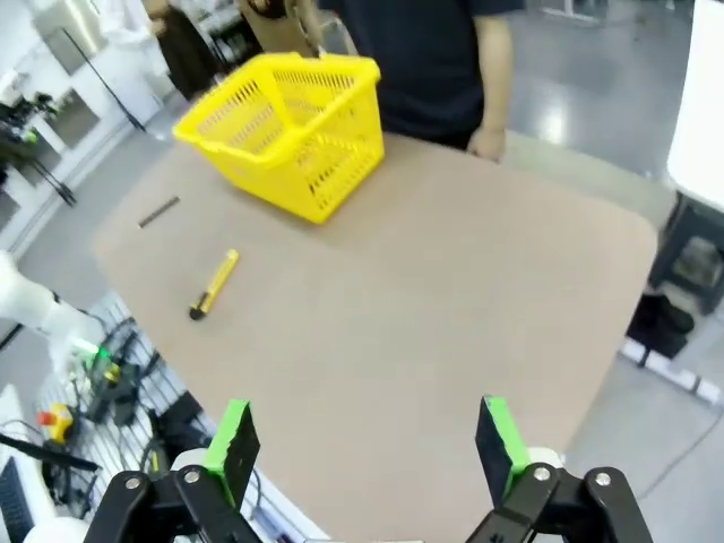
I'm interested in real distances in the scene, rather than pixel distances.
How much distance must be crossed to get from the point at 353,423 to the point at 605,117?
2167 millimetres

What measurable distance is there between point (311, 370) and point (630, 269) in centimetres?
45.9

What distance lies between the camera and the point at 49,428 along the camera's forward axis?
2.538 feet

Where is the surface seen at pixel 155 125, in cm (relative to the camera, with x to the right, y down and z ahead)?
(-185.6, -142.0, 318.5)

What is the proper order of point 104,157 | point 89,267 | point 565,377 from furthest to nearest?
point 104,157
point 89,267
point 565,377

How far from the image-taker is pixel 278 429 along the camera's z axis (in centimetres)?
51.9

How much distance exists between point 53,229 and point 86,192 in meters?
0.495

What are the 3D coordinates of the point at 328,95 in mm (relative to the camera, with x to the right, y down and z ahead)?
(-63, -348, 708)

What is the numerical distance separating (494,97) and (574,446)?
1077 mm

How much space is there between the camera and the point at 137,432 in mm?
761

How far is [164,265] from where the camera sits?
78.9 centimetres

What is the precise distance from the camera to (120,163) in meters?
3.292

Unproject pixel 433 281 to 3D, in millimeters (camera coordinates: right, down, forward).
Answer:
(99, -3, 564)

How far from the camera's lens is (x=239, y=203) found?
80.8 centimetres

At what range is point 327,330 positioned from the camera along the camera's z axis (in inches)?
22.72

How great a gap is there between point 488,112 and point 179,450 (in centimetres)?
93.5

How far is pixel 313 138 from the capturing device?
1.817 feet

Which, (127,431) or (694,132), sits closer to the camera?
(694,132)

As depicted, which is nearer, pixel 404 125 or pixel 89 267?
pixel 404 125

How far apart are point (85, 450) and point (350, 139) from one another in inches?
36.45

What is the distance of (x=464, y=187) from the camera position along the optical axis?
635mm

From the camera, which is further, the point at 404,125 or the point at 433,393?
the point at 404,125

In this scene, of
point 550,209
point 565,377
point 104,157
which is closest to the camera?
point 565,377
